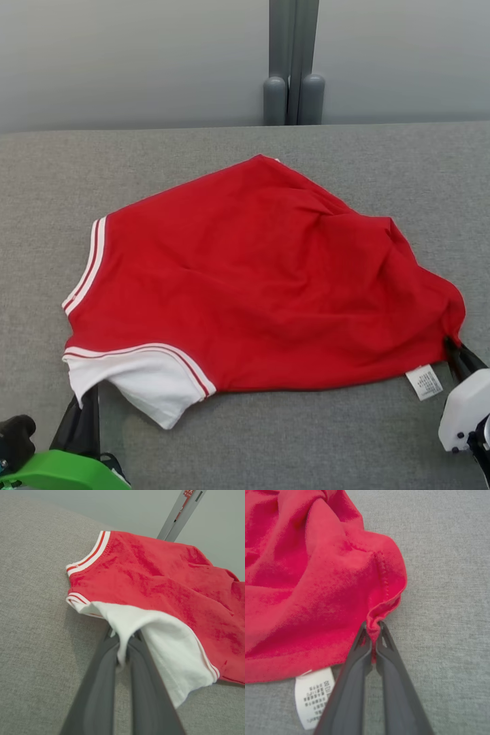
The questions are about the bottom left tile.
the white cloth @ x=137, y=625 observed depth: 88 millimeters
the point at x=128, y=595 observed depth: 210 millimeters
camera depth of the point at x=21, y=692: 119 millimeters
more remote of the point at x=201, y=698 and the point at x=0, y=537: the point at x=0, y=537
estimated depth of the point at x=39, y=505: 321 millimeters
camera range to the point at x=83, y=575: 205 millimeters
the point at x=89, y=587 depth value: 194 millimeters
